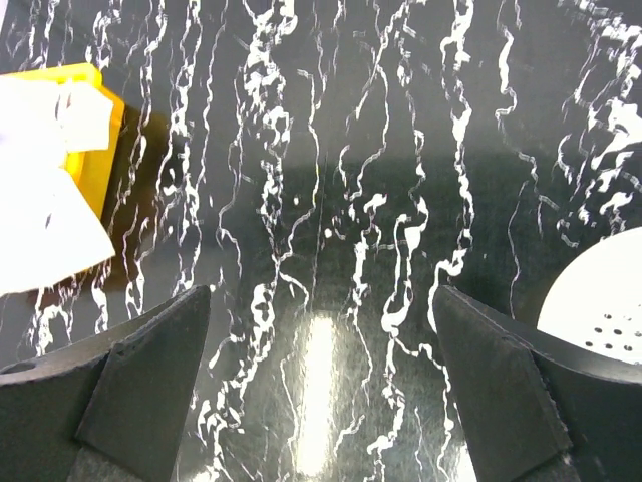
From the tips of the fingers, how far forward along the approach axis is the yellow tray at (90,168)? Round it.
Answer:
28cm.
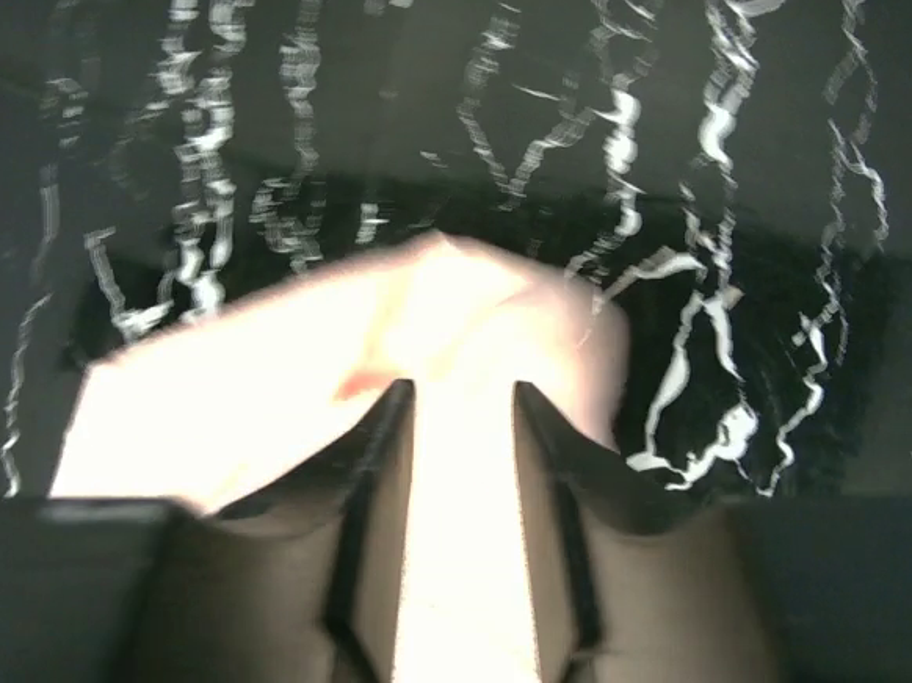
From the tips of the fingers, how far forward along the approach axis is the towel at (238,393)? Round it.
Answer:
6cm.
